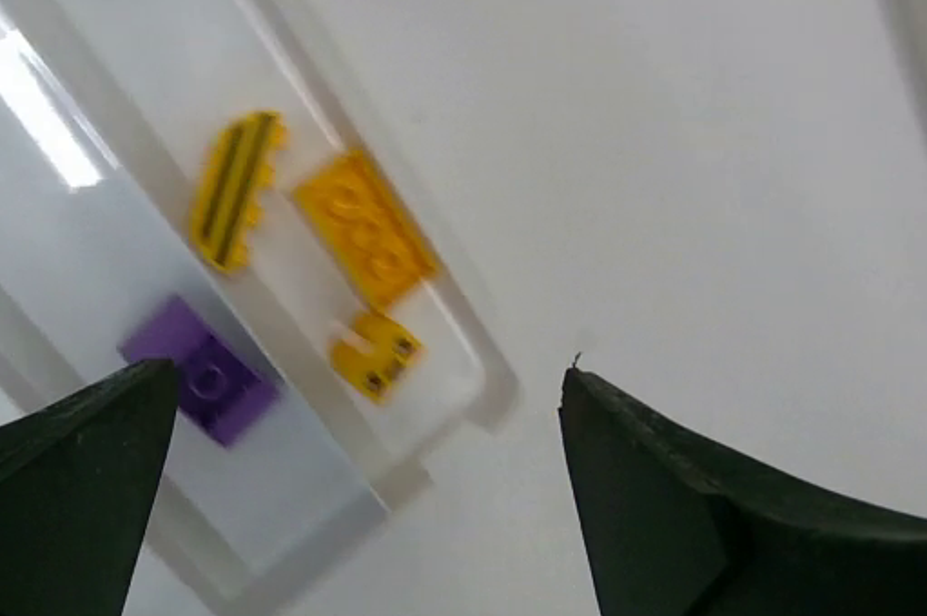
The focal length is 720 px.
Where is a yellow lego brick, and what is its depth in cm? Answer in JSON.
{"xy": [349, 203], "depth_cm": 28.2}
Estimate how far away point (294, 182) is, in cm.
29.2
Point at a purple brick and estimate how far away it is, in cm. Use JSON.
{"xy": [224, 395], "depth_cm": 27.4}
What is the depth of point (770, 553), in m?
0.068
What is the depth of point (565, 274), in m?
0.343
